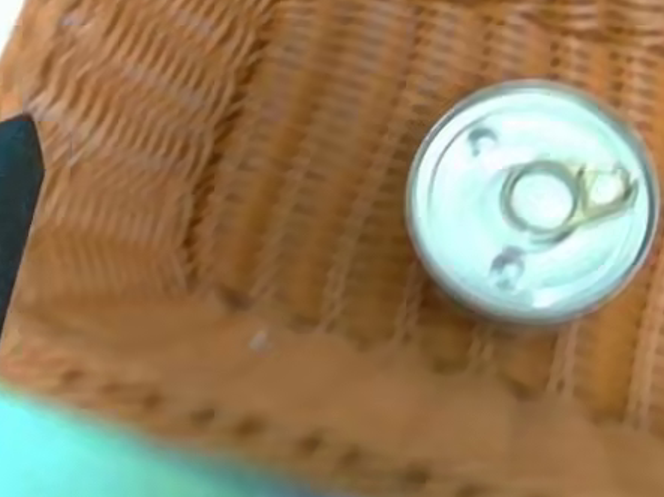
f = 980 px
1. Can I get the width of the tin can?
The true width of the tin can is 6.6 centimetres.
